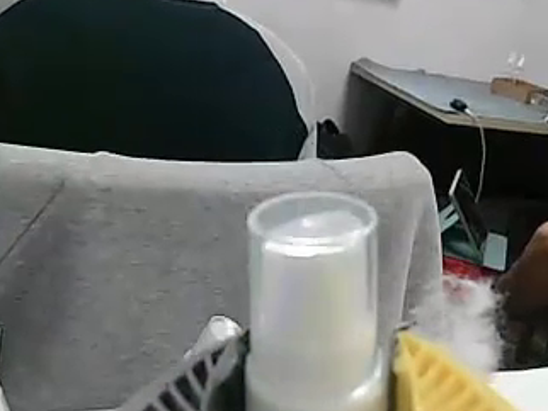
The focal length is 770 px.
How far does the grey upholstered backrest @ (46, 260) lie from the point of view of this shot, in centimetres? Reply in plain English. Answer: The distance from the camera to the grey upholstered backrest @ (46, 260) is 48.5 centimetres.
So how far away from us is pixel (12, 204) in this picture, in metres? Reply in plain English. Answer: Seen from the camera, pixel (12, 204) lies at a depth of 0.462 metres.
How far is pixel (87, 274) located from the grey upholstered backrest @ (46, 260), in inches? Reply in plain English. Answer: The direct distance between pixel (87, 274) and the grey upholstered backrest @ (46, 260) works out to 1.1 inches.
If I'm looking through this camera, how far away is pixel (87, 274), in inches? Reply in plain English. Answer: Pixel (87, 274) sits 19.6 inches from the camera.
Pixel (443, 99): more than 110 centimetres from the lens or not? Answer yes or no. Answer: Yes
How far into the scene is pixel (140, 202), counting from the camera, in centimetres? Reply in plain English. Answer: Along the camera's viewing axis, pixel (140, 202) is 48.9 centimetres out.
